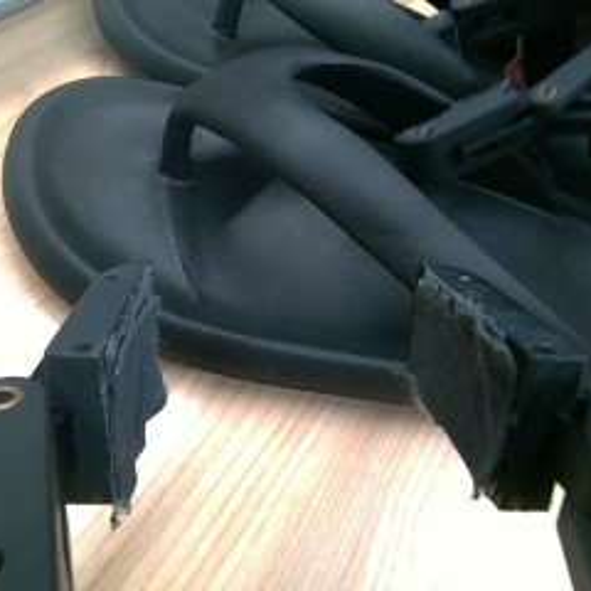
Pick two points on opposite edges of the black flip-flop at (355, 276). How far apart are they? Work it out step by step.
Physical size: about 11.8 cm
Edge pixels: (336, 393), (390, 70)
Size in the image = sqrt((390 - 336)^2 + (393 - 70)^2) = 327 px
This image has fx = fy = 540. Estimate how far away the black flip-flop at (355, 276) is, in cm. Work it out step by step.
Distance from the camera = focal length * physical size / size in the image = 540 * 11.8 / 327 = 19.5 cm
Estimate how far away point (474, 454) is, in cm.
8.5
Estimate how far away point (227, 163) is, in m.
0.194
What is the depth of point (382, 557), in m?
0.165
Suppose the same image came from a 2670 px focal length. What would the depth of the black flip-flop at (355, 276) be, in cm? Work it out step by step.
Distance from the camera = focal length * physical size / size in the image = 2670 * 11.8 / 327 = 96.3 cm
